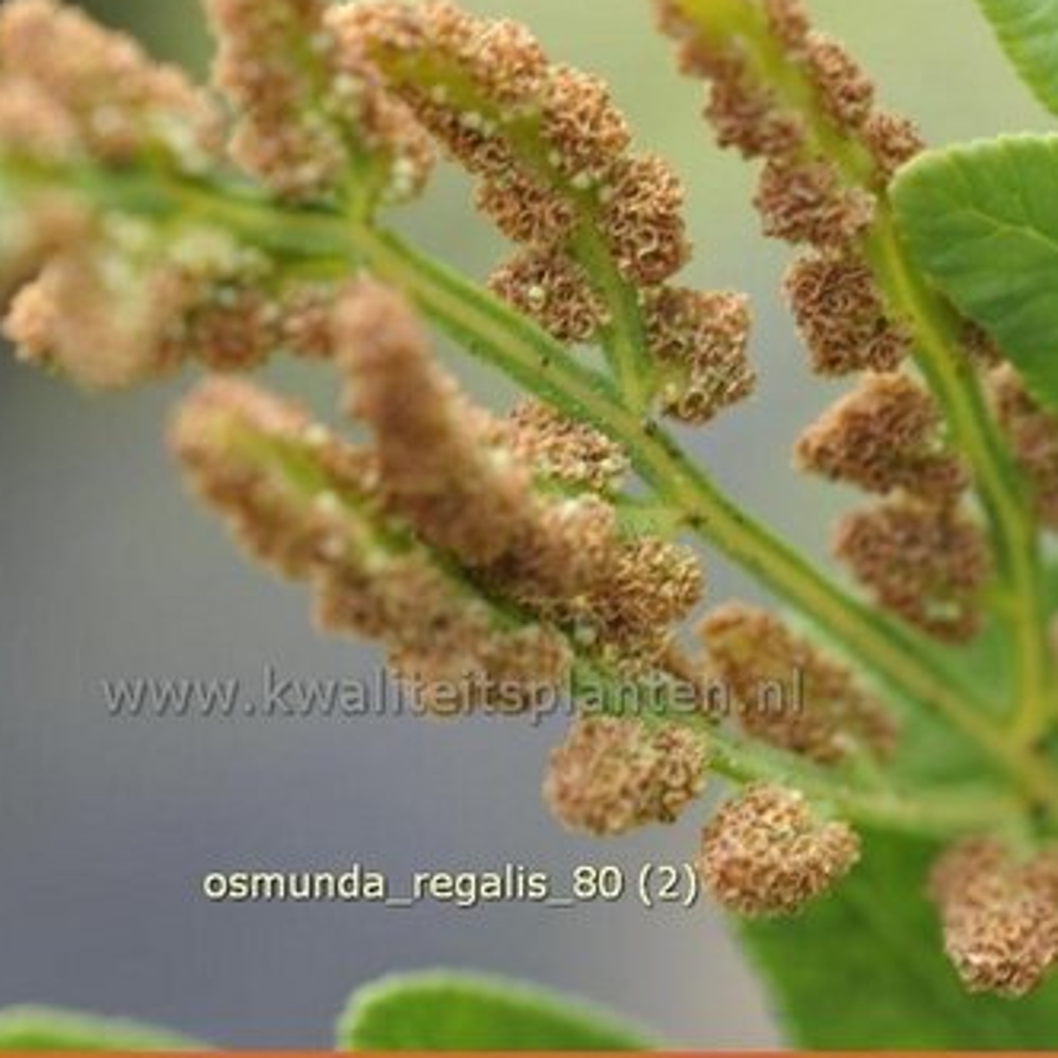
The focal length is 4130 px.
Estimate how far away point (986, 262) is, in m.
0.154
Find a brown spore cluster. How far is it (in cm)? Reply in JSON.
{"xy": [559, 189], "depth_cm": 14.9}
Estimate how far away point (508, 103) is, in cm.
14.6
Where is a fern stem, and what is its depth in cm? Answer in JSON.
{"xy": [983, 466], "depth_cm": 16.3}
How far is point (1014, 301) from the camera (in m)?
0.156
